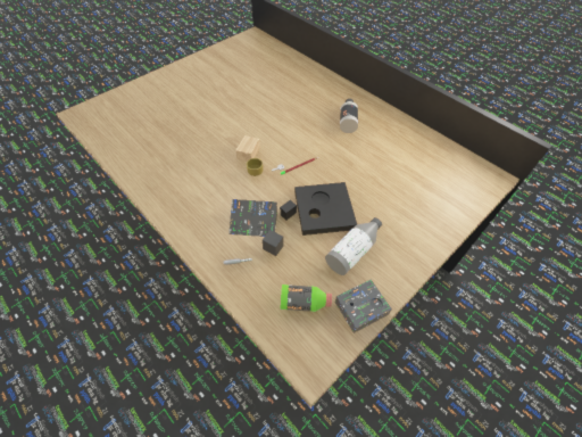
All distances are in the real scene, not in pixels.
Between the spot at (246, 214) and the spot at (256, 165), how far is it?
Roughly 20.4 cm.

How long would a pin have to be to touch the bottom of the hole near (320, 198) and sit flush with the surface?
Roughly 0.8 cm.

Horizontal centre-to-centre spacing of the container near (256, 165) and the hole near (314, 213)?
Roughly 24.9 cm.

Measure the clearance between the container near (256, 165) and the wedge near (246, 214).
Roughly 12.7 cm.

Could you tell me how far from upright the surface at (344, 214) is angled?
Roughly 90°.

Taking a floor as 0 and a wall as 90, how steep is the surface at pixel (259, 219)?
Roughly 28°.

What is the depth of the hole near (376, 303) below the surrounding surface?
Roughly 0.8 cm.

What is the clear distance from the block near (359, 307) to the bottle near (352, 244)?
Roughly 4.0 cm.

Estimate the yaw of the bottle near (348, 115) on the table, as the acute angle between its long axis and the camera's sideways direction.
Roughly 84°.

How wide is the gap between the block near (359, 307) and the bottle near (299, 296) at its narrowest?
Roughly 1.1 cm.

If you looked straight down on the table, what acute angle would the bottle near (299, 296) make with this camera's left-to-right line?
Roughly 4°.

